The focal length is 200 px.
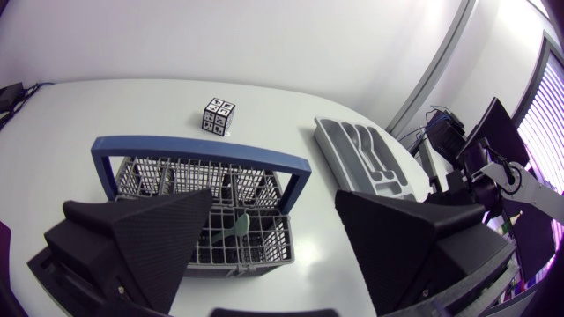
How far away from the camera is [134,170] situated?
0.232 metres

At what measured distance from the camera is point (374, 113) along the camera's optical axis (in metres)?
1.096

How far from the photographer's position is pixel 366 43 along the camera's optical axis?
0.715 m

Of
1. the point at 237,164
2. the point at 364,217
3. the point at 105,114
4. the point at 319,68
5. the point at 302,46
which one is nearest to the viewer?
the point at 364,217

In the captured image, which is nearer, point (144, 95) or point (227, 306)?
point (227, 306)

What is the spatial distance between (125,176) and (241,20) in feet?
1.787

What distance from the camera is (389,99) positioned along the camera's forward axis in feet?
3.402

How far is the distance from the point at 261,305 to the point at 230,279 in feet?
0.217

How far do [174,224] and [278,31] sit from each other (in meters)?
0.669

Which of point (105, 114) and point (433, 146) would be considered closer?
point (105, 114)

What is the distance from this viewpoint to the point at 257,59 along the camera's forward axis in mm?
653

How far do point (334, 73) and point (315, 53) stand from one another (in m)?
0.150

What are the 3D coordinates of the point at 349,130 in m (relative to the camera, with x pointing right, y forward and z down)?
(0.251, 0.628, -0.043)

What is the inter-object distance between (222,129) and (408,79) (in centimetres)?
110.8

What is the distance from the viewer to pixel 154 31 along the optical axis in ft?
1.496

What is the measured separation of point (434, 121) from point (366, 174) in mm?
997

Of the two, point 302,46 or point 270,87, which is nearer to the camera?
point 302,46

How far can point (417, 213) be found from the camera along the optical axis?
0.048 m

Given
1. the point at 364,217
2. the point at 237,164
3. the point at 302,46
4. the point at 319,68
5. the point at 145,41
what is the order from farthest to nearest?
the point at 319,68, the point at 302,46, the point at 145,41, the point at 237,164, the point at 364,217

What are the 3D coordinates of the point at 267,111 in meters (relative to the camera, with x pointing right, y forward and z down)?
(-0.019, 0.618, -0.101)

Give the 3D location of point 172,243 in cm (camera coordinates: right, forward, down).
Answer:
(-3.8, 6.1, 3.7)

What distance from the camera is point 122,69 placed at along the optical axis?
1.610ft

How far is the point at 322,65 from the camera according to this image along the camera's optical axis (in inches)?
29.56
